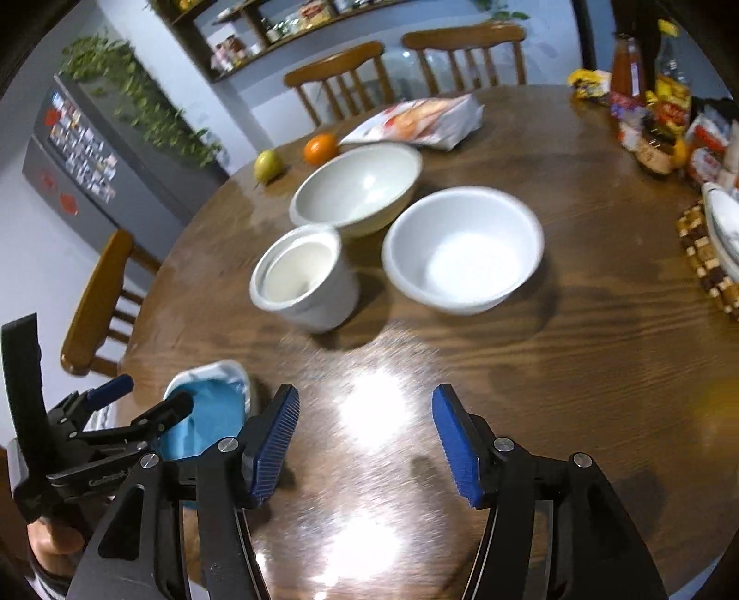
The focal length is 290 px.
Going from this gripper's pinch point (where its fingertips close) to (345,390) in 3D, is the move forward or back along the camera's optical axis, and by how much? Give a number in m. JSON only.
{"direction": "forward", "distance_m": 0.094}

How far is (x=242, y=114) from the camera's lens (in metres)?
1.087

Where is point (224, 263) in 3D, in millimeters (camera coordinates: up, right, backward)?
(81, -222, -400)

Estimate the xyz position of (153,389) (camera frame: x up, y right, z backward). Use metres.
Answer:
(-0.110, -0.317, -0.326)

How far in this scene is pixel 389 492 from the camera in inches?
6.72

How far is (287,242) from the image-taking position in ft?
0.827

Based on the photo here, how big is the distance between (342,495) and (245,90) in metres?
1.661

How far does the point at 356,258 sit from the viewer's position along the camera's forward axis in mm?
293

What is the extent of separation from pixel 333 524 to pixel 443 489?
0.086 metres

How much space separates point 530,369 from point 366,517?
0.520 ft

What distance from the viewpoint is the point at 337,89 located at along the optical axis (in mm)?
962

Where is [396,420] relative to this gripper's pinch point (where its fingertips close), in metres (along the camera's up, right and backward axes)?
(-0.040, 0.020, -0.067)

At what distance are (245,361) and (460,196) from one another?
26.4cm

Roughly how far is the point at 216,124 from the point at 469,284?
1490 mm

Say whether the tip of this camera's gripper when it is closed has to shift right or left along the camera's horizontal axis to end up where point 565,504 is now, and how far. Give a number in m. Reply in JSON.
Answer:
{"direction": "right", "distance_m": 0.055}

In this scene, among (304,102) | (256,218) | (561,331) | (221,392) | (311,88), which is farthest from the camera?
(311,88)

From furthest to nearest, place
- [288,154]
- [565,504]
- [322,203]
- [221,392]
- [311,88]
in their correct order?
[311,88] → [288,154] → [322,203] → [221,392] → [565,504]

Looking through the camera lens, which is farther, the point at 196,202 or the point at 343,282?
the point at 196,202

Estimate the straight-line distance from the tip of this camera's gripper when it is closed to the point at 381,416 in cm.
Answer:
8.3

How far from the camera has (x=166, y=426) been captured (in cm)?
13.8

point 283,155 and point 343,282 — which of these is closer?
point 343,282

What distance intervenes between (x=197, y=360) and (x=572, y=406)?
39.0cm

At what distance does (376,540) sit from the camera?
154 mm

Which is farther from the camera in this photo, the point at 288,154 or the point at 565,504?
the point at 288,154

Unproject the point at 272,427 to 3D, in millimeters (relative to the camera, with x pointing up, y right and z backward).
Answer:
(-38, -32, -89)

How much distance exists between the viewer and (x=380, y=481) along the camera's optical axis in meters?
0.177

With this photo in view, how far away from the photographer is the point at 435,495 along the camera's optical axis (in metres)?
0.159
